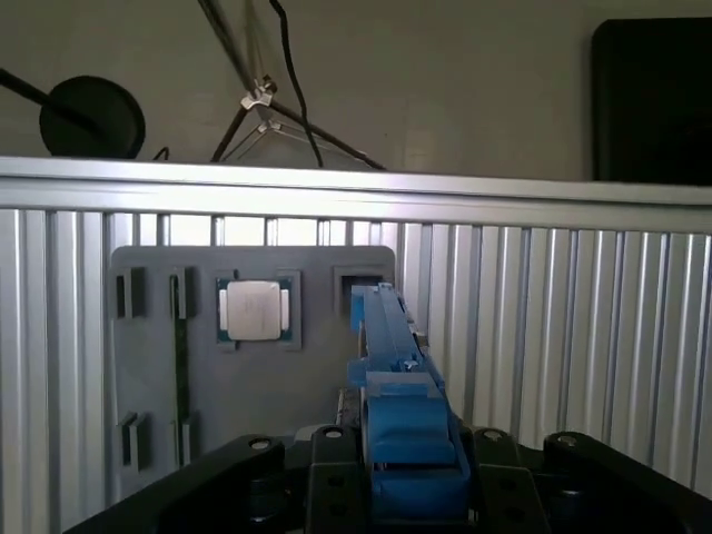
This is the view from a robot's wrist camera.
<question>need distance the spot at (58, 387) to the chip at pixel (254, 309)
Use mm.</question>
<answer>158 mm</answer>
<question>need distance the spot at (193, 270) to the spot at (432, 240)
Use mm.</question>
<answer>182 mm</answer>
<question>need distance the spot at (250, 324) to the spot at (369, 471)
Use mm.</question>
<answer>227 mm</answer>
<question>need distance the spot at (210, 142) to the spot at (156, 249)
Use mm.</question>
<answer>903 mm</answer>
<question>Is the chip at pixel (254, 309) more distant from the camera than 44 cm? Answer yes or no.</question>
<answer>no</answer>
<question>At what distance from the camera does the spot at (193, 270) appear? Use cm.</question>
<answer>32.0 cm</answer>
